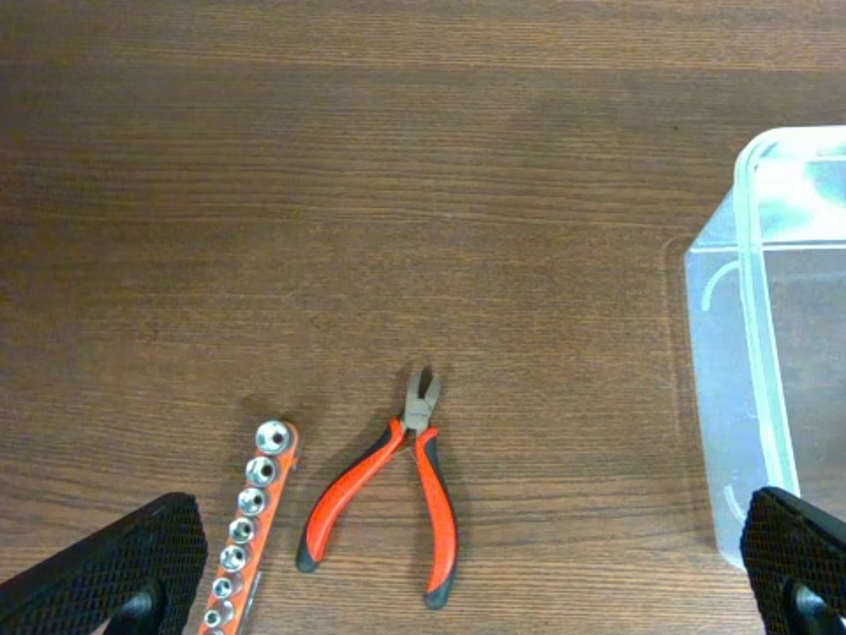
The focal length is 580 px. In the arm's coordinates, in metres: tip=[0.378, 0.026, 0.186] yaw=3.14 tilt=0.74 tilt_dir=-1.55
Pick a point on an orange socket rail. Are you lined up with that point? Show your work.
Orange socket rail: pixel (247, 528)
Spot straight below the gripper: (483, 499)
Offset right in the picture ≈ -0.110 m
Offset up in the picture ≈ -0.014 m
Picture right, in the arm's axes = (cos(yaw), sin(yaw)) = (cos(3.14), sin(3.14)) = (-1.000, 0.002)
Picture up, in the arm's axes = (-sin(yaw), cos(yaw)) = (-0.002, -1.000)
Move = offset right * picture right + offset up * picture up = -0.110 * (-1.000, 0.002) + (-0.014) * (-0.002, -1.000) = (0.110, 0.014) m
Goal = tip + move = (0.378, 0.026) + (0.110, 0.014) = (0.488, 0.040) m
Length of the move = sqrt(0.110^2 + 0.014^2) = 0.111 m
Lined up (within 0.02 m)? 0.111 >= 0.02, so no
